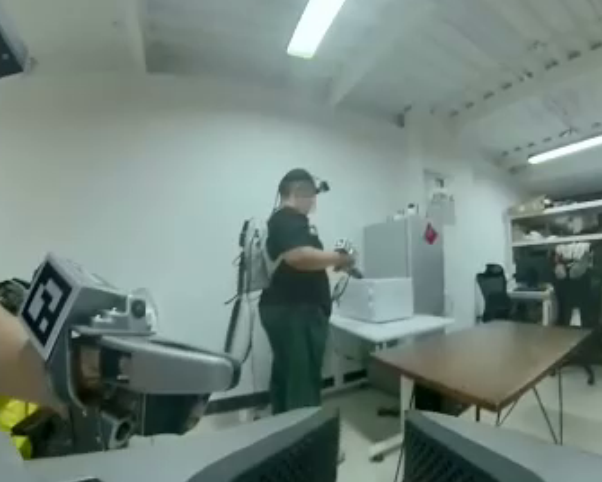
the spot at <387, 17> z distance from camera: 181 centimetres.
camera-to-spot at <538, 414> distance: 132 centimetres.
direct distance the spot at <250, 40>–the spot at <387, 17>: 123 centimetres.
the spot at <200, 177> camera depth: 241 centimetres.
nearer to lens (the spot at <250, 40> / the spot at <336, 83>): The spot at <250, 40>.
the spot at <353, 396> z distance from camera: 231 centimetres.
